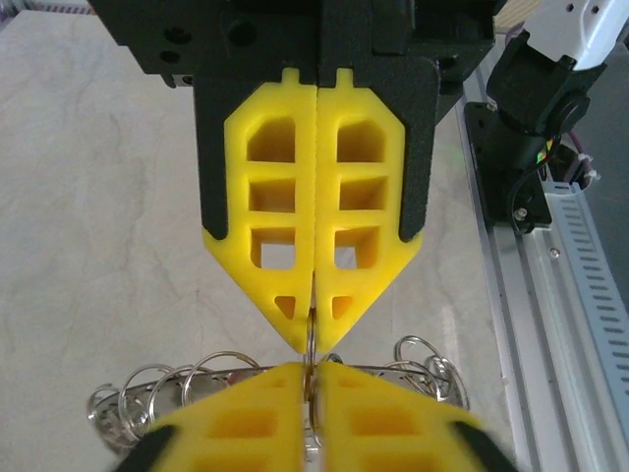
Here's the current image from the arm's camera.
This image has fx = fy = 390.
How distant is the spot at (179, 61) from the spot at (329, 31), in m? 0.047 m
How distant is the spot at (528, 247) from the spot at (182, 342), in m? 0.359 m
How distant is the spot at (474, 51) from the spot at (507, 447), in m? 0.312 m
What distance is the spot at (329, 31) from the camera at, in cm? 7.7 cm
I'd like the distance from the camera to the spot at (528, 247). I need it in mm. 404 mm
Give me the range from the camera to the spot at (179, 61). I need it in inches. 4.1 in
